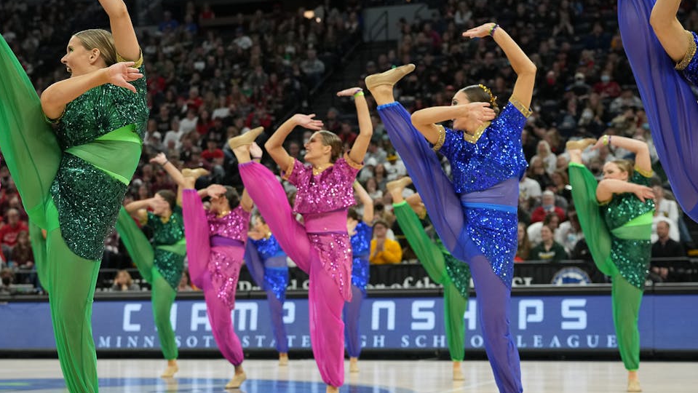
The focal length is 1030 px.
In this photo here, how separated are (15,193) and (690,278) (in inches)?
452

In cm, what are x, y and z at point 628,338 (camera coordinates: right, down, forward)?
(213, 109, 797)

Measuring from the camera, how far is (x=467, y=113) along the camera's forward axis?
5565 mm

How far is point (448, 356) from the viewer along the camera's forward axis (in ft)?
40.2

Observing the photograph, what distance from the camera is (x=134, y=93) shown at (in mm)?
4542

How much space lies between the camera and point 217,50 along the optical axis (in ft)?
70.7

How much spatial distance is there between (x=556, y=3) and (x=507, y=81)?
11.0 ft

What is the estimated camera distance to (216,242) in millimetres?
9442

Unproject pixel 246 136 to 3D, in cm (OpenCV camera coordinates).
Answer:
(-70, -41, 695)

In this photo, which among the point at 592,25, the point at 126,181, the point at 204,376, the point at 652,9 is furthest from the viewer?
the point at 592,25

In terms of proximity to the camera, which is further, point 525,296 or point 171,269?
point 525,296

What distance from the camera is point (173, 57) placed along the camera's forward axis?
22.1 meters

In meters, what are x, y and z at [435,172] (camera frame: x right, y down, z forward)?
(0.48, -0.13, 5.68)

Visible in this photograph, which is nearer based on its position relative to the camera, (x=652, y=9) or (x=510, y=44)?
(x=652, y=9)

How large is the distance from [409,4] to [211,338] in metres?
10.8

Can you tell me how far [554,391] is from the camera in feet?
25.4

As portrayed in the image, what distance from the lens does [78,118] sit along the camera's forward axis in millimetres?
4435

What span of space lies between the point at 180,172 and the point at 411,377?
2.81 meters

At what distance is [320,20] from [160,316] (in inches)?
511

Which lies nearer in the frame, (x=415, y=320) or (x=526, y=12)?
(x=415, y=320)

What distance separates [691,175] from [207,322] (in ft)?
31.6

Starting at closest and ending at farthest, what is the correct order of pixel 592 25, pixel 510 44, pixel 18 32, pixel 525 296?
pixel 510 44 < pixel 525 296 < pixel 592 25 < pixel 18 32

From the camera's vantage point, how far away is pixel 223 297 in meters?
9.11
